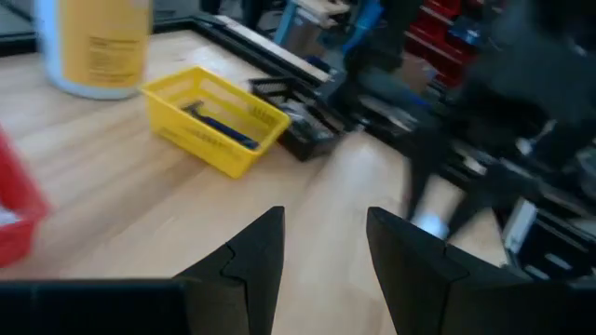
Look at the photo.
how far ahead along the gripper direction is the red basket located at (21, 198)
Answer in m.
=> approx. 0.094 m
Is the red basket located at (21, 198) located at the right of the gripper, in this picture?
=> nope
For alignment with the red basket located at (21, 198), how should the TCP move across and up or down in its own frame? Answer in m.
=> left by 0.207 m, down by 0.036 m
